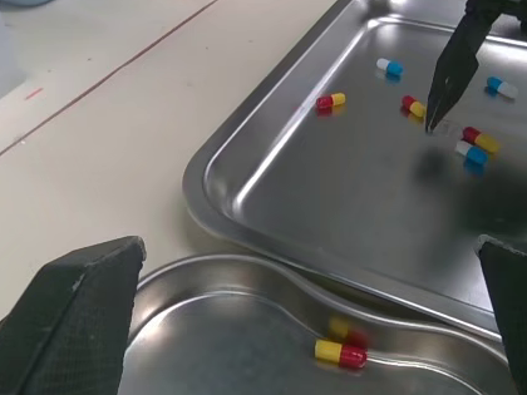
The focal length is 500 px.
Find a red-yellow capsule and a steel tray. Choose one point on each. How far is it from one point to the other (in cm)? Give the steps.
Red-yellow capsule: at (346, 356), depth: about 19.6 cm
Steel tray: at (365, 201), depth: about 26.4 cm
Gap across the image: about 6.6 cm
Depth gap = 26.4 - 19.6 = 6.8 cm
Straight-line distance = sqrt(gap across the image^2 + depth gap^2) = sqrt(6.6^2 + 6.8^2) = 9.5 cm
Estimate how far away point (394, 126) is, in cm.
30.8
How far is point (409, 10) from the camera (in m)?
0.401
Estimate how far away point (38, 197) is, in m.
0.272
